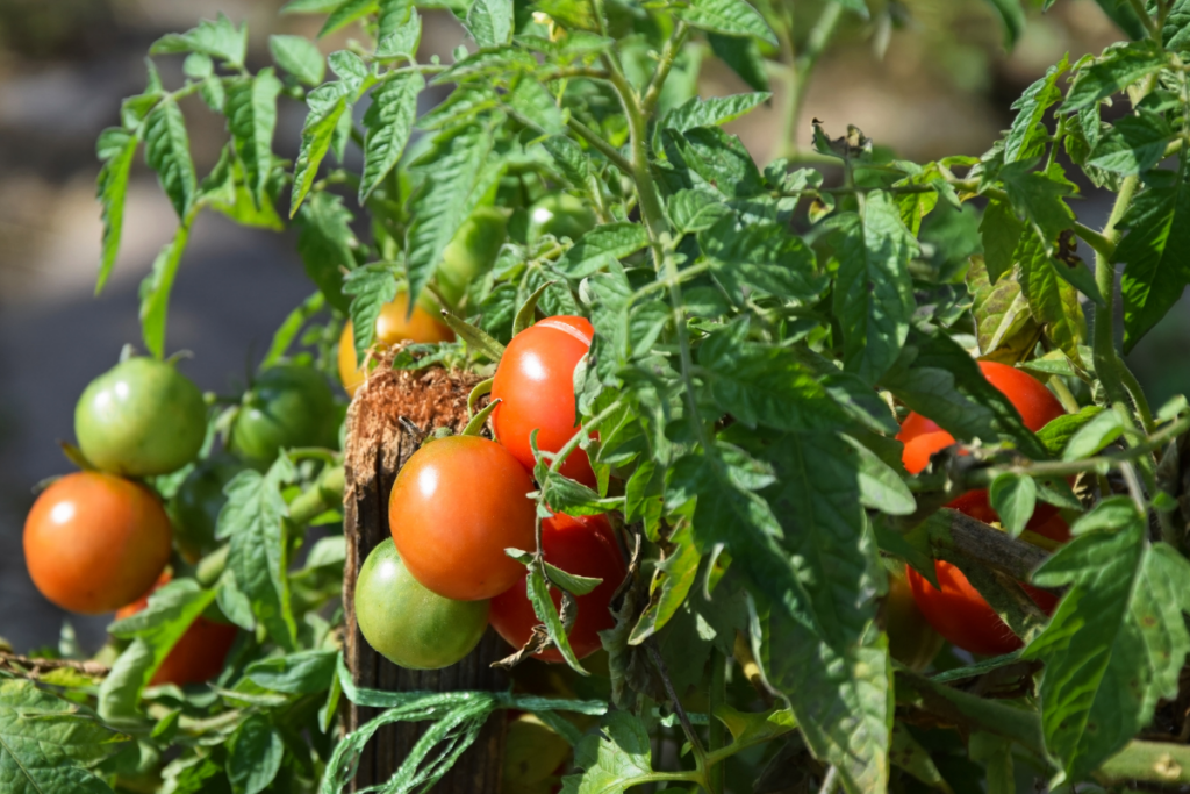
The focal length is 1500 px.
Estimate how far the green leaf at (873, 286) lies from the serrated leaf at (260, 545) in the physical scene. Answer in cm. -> 32.6 cm
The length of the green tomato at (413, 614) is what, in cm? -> 4.9 cm
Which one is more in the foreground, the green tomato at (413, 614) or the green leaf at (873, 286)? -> the green leaf
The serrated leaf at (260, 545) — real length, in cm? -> 8.0 cm
